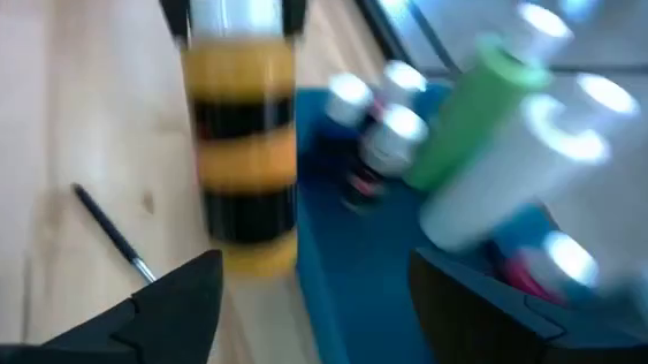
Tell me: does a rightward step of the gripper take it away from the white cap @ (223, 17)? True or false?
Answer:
True
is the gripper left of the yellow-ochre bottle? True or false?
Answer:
False
